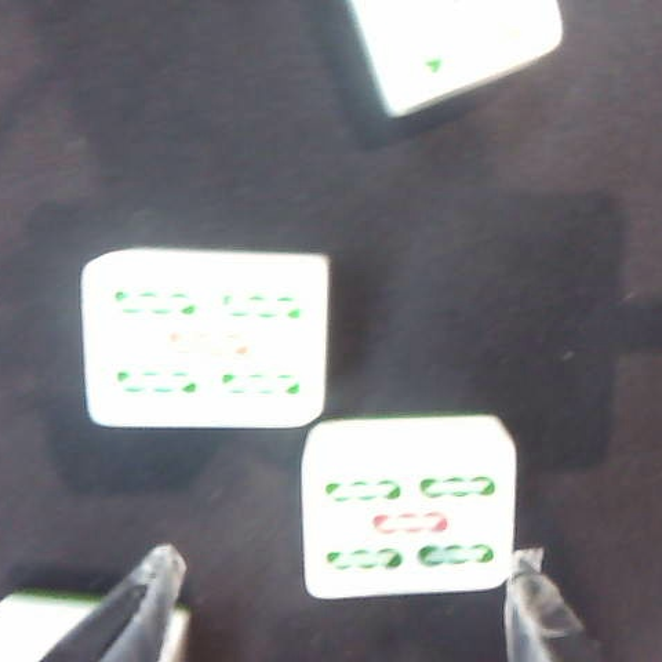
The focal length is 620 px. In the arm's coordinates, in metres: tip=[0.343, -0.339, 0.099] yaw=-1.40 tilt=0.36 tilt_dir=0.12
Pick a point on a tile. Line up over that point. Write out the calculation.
Tile: at (408, 506)
Spot straight below the gripper: (351, 487)
Gap right in the picture ≈ 0.012 m
Gap up in the picture ≈ -0.004 m
Picture right, in the arm's axes = (cos(yaw), sin(yaw)) = (cos(-1.40), sin(-1.40)) = (0.170, -0.985)
Picture up, in the arm's axes = (-sin(yaw), cos(yaw)) = (0.985, 0.170)
Move = gap right × picture right + gap up × picture up = 0.012 × (0.170, -0.985) + (-0.004) × (0.985, 0.170) = (-0.002, -0.013) m
New position = tip + move = (0.343, -0.339) + (-0.002, -0.013) = (0.341, -0.352) m
Distance to move = √((-0.002)² + (-0.013)²) = 0.013 m
Lined up already (within 0.02 m)? 0.013 < 0.02, so yes
